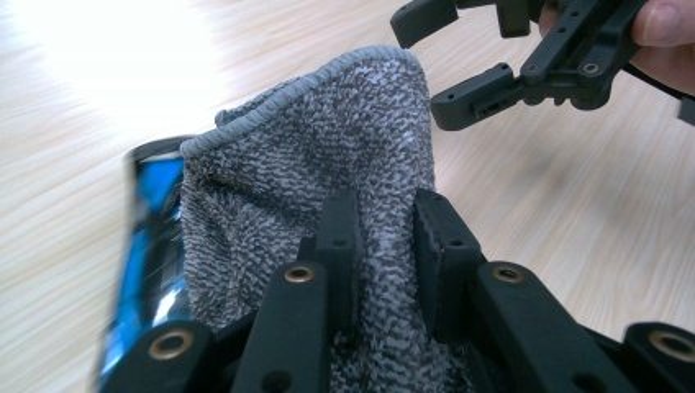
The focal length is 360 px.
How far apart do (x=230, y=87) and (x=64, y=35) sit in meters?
0.14

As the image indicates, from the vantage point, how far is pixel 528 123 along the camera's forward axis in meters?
0.32

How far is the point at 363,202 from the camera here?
0.288 ft

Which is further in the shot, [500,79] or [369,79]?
[500,79]

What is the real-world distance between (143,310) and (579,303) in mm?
243

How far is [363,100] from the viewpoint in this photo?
0.09m

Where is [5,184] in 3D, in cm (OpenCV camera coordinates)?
(-19.7, -0.7, 20.3)

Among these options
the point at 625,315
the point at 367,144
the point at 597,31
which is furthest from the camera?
the point at 625,315

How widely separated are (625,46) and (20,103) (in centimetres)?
35.6

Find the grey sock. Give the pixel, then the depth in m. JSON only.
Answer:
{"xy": [328, 154], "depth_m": 0.094}

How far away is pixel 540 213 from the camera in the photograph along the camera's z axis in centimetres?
25.6

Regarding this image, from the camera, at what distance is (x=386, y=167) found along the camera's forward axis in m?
0.09

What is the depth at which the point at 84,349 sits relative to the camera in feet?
0.54

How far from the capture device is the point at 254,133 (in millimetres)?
95

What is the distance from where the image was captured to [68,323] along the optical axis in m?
0.17

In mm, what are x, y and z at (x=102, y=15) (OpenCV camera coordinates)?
(-212, -157, 304)

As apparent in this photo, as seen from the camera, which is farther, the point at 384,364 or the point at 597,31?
the point at 597,31
